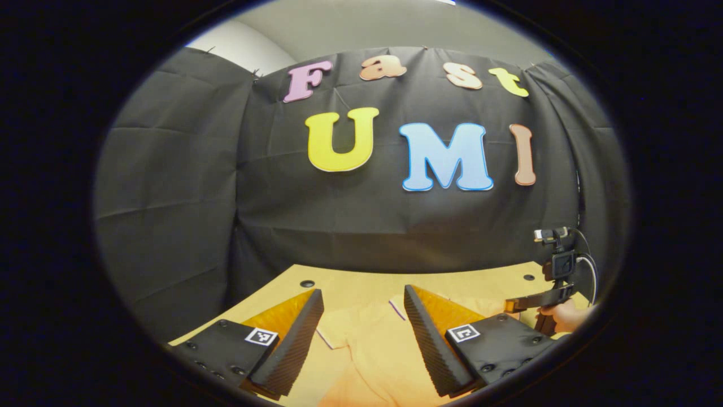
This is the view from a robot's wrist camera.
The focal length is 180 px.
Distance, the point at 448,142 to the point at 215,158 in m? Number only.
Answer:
1.142
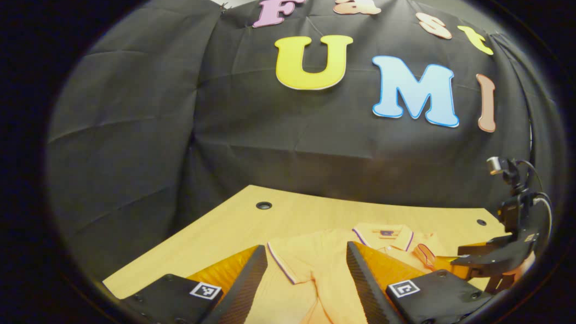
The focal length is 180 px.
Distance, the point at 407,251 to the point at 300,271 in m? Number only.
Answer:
0.284
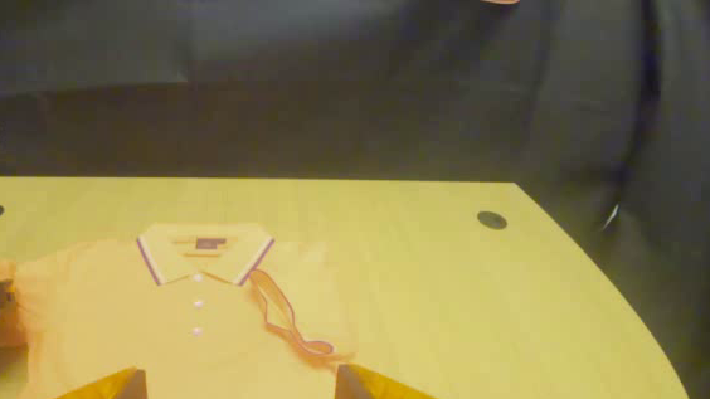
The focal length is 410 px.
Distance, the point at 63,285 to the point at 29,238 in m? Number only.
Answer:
0.140
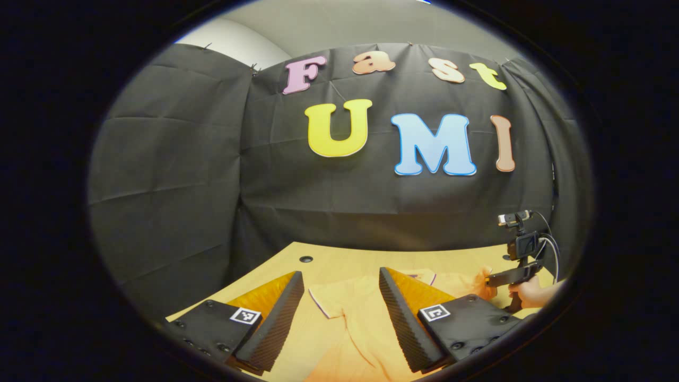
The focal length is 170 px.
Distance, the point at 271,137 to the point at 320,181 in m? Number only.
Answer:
0.407
